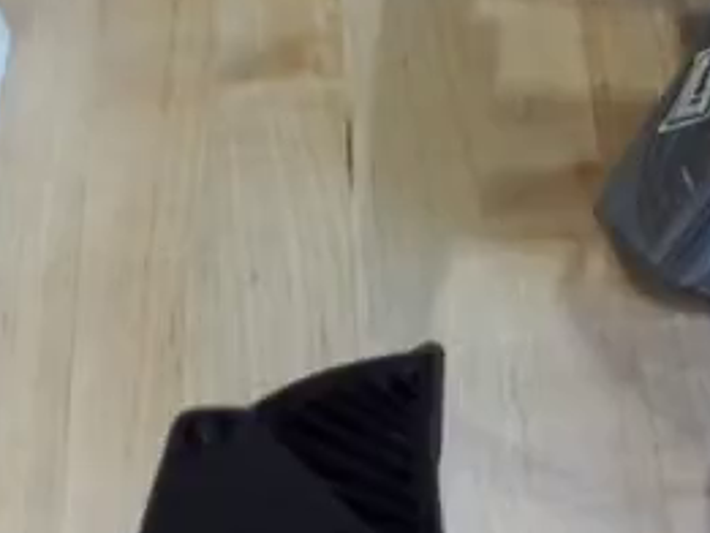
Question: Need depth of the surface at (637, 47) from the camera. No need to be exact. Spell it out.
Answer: thirty-six centimetres

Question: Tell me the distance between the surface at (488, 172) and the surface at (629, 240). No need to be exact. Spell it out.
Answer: five centimetres

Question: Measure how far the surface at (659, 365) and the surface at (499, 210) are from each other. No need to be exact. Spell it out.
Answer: eight centimetres

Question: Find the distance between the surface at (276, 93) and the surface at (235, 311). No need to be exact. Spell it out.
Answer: eight centimetres

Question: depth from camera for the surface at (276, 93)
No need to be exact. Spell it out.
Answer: thirty-six centimetres

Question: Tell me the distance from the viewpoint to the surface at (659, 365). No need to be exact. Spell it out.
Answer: thirty-two centimetres

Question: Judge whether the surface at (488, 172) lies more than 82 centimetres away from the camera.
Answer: nope

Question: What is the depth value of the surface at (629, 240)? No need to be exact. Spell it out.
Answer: thirty-three centimetres

